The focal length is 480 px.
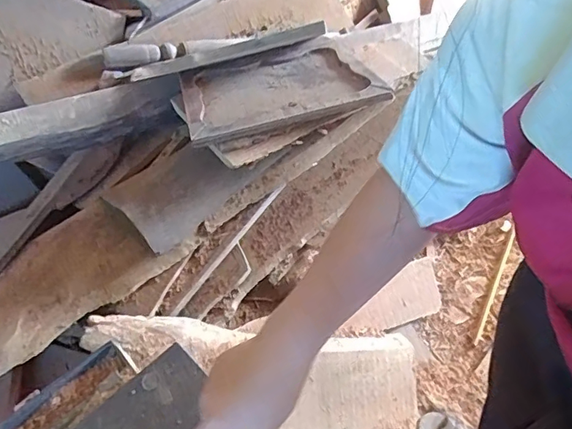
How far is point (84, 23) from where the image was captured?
1.20 m

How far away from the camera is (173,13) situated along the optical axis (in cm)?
126.5

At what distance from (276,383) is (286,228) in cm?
72.6

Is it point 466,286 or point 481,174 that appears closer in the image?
point 481,174

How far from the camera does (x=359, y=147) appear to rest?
3.806 feet

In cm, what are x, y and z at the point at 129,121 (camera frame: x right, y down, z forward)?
(-35.7, -21.2, 109.7)

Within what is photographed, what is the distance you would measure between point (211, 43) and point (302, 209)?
19.82 inches

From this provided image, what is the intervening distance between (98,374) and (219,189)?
1.851ft

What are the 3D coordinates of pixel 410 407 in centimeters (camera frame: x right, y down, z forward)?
(29.1, 45.0, 112.3)

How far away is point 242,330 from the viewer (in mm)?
972

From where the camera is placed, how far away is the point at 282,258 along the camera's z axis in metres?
1.07

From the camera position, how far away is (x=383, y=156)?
411 millimetres

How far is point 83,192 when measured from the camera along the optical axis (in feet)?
3.53

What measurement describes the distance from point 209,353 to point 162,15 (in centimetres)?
87.5

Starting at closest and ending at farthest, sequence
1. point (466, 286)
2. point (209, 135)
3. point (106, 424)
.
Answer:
point (106, 424), point (209, 135), point (466, 286)

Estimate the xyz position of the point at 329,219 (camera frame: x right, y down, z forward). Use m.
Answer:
(0.098, 0.012, 1.095)

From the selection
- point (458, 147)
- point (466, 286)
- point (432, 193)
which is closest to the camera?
point (458, 147)

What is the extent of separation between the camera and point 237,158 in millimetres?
968

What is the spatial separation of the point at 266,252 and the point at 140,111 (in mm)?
434

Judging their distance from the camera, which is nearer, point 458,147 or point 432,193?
point 458,147

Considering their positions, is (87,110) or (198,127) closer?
(198,127)

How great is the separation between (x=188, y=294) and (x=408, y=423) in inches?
23.26

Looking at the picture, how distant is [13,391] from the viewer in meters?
0.99
